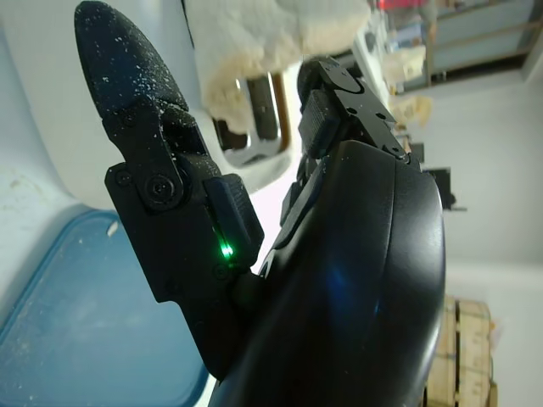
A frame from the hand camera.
Prompt: Next: point (x=483, y=57) or point (x=66, y=367), which is closer to the camera? Reply in plain English.
Response: Of point (x=483, y=57) and point (x=66, y=367), the lower depth value goes to point (x=66, y=367).

Prompt: Point (x=66, y=182) to point (x=478, y=317), how far? No need to be exact. Reply in plain English.
Response: distance from point (x=66, y=182) to point (x=478, y=317) is roughly 3.3 metres

Prompt: Between point (x=483, y=147) and point (x=66, y=182), what's closest to the camera? Reply in plain English.
Response: In the depth comparison of point (x=483, y=147) and point (x=66, y=182), the closer one is point (x=66, y=182).

Prompt: Quick one: depth of point (x=478, y=317)? No need to be exact. Reply in plain English.
Response: The distance between the camera and point (x=478, y=317) comes out to 2.4 metres.

Prompt: Distance of point (x=506, y=103) from the lens? No need to be exact. Reply in plain English.
Response: In this image, the depth of point (x=506, y=103) is roughly 4.0 metres.

Prompt: what is distance of point (x=54, y=299) to the camera
No need to be exact. Reply in plain English.
Response: The distance between the lens and point (x=54, y=299) is 0.2 metres.

Prompt: What's the distance between point (x=483, y=57) and point (x=66, y=367)? No need to be exact. Reply in plain English.
Response: As the crow flies, point (x=483, y=57) to point (x=66, y=367) is 5.4 metres.

Prompt: How far apart are point (x=54, y=299) and point (x=506, y=103) in real space, point to point? No need to be exact. Reply in plain English.
Response: The straight-line distance between point (x=54, y=299) and point (x=506, y=103) is 5.8 metres.

